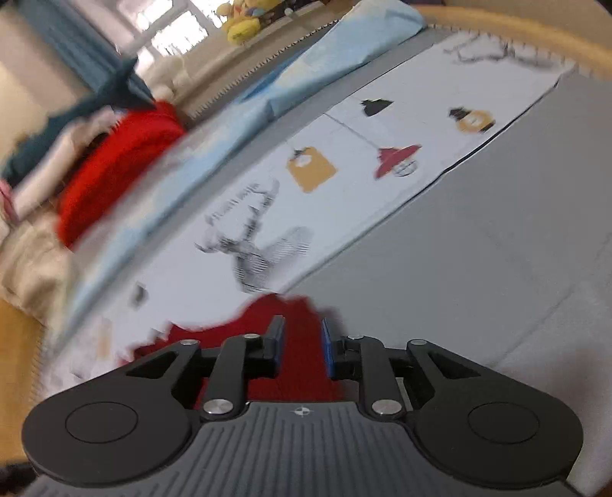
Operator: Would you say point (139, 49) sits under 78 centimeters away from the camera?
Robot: no
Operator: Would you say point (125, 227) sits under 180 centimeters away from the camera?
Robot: yes
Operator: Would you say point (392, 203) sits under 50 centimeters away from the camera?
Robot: yes
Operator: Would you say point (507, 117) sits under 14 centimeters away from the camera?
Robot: no
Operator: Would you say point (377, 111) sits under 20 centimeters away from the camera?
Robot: no
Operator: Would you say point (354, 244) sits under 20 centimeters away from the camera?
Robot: no
